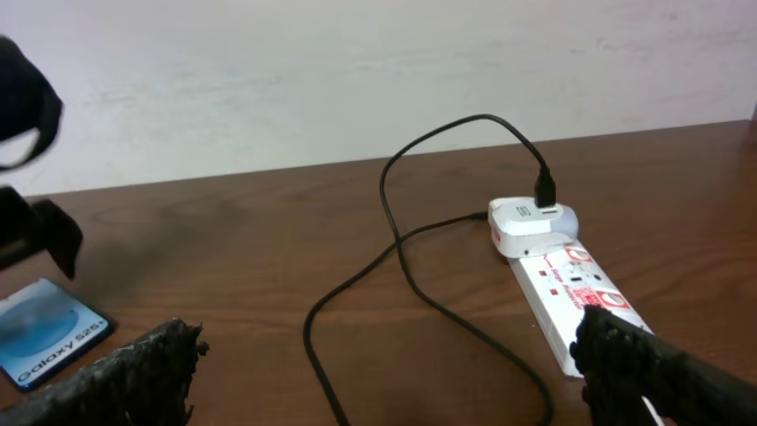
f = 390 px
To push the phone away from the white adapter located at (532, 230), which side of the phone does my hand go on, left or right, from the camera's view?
right
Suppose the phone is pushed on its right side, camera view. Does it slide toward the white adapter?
no
